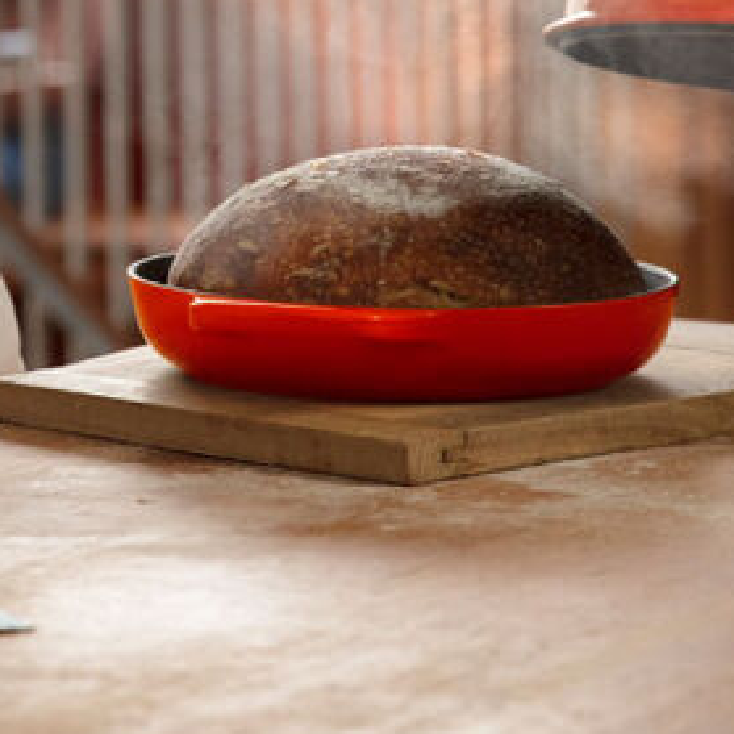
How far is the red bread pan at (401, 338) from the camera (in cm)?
223.4
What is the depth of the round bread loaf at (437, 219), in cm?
226.6
